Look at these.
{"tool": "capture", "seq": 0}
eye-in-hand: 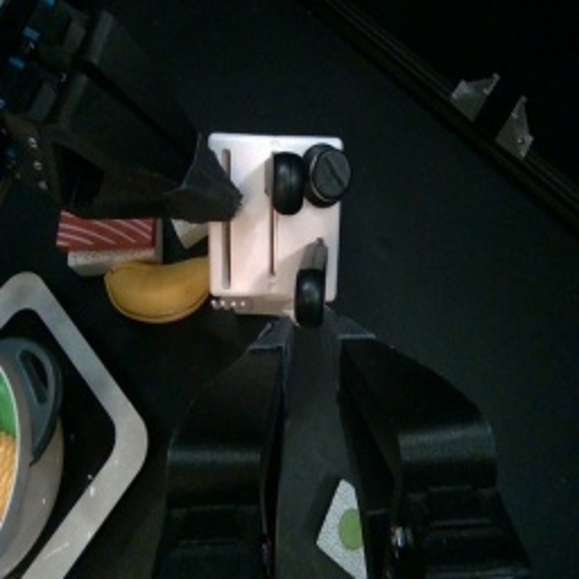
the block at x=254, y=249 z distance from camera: 186 mm
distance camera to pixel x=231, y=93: 364 mm
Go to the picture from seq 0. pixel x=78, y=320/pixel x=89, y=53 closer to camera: Pixel x=89, y=53
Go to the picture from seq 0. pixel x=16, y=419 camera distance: 187 mm
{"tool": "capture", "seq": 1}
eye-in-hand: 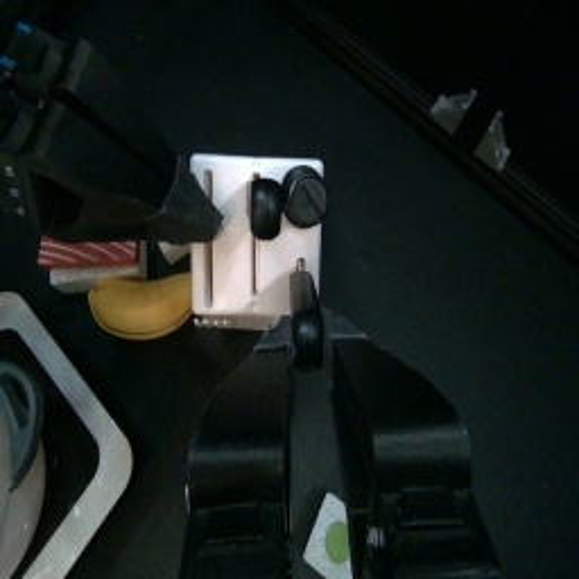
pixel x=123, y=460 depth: 237 mm
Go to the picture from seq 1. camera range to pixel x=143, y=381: 287 mm
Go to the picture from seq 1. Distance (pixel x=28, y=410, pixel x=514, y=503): 328 mm
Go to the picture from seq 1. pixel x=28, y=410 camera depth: 202 mm
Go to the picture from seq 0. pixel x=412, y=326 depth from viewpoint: 293 mm
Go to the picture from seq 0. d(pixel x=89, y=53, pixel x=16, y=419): 149 mm
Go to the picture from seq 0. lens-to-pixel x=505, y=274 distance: 302 mm
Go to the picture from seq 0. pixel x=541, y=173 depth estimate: 320 mm
